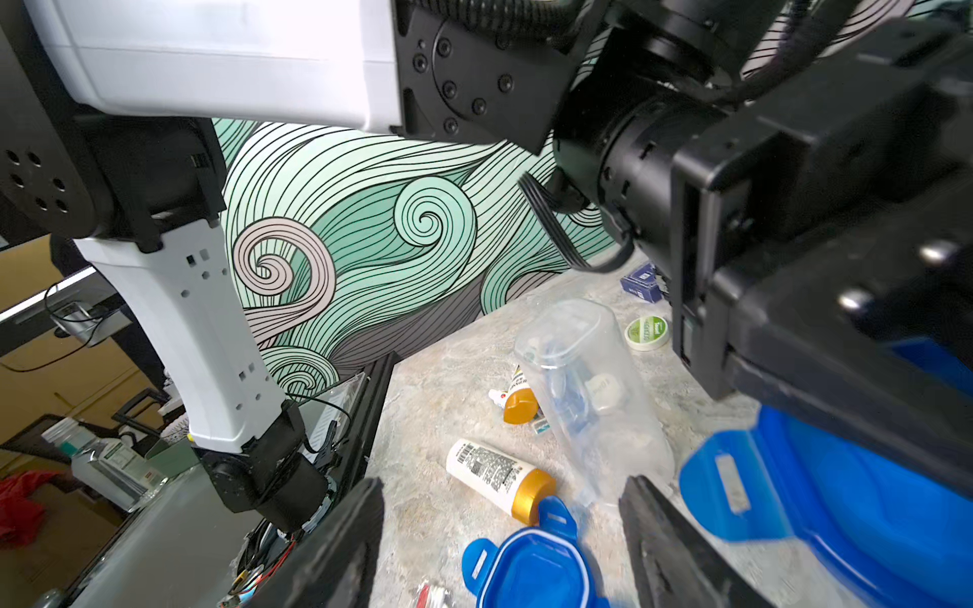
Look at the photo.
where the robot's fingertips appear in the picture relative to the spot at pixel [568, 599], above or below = above
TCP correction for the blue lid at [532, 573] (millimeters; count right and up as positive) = 25, -187
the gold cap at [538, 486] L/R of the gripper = right
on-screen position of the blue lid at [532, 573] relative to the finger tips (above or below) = below
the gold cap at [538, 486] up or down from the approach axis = down
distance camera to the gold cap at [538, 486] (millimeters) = 279
